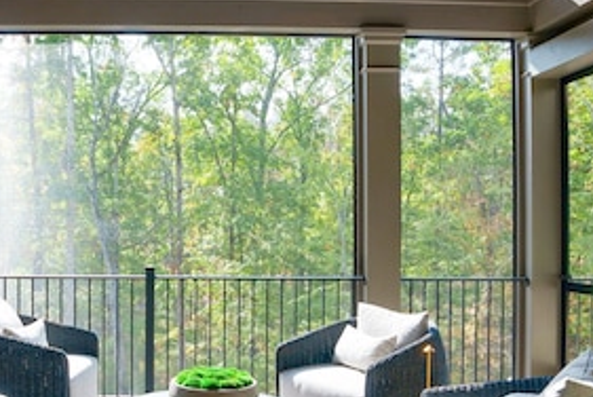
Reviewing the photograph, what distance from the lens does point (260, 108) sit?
6.10m

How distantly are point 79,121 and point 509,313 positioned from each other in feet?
11.7

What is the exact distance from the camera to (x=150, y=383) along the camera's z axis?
4.49 meters

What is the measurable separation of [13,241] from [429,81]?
131 inches

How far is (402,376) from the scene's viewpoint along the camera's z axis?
3401 millimetres

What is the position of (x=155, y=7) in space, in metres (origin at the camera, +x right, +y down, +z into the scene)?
(-0.96, -1.29, 4.62)

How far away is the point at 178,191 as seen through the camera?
6.04 m

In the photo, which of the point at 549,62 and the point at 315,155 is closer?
the point at 549,62

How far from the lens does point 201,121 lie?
19.9ft

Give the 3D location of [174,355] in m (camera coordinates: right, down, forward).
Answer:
(-1.19, 1.53, 6.61)

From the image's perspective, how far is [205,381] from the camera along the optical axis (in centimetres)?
288

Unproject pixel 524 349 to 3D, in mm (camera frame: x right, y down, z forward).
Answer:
(1510, 1043, 5160)

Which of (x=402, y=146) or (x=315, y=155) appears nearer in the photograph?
(x=402, y=146)

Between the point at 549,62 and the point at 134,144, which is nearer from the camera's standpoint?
the point at 549,62

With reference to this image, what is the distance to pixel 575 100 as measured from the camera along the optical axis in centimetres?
506

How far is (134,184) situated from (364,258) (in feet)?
6.96

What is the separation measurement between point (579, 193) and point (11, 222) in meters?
3.92

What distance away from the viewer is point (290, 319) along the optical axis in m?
7.36

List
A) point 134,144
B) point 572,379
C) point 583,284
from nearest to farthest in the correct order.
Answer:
point 572,379 < point 583,284 < point 134,144

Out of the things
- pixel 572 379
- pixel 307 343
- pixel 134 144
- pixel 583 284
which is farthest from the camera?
pixel 134 144

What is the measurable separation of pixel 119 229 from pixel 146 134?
2.82 ft

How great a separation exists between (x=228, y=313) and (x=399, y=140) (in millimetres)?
3123

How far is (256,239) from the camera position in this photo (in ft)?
20.7
